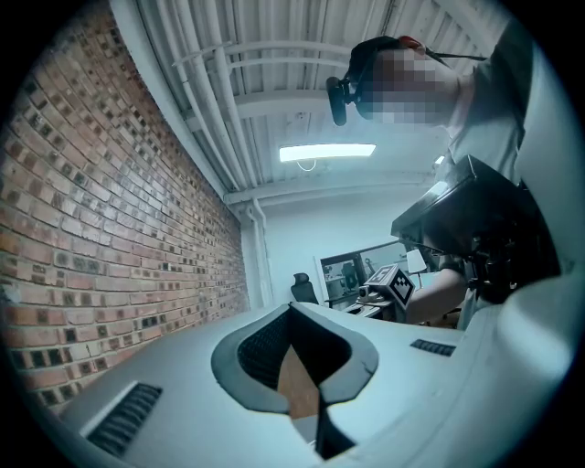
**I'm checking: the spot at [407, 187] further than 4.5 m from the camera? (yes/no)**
no

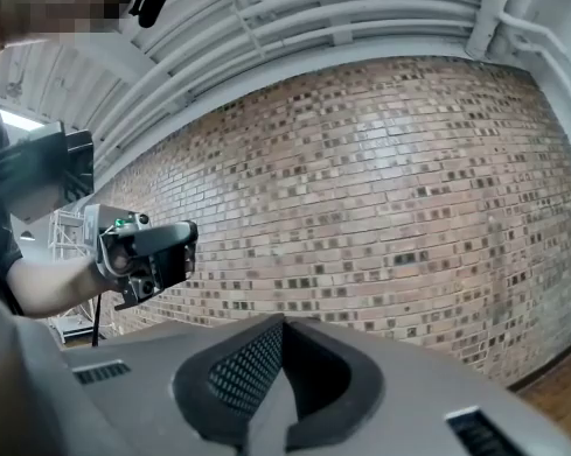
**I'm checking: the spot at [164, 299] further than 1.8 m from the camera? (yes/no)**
no

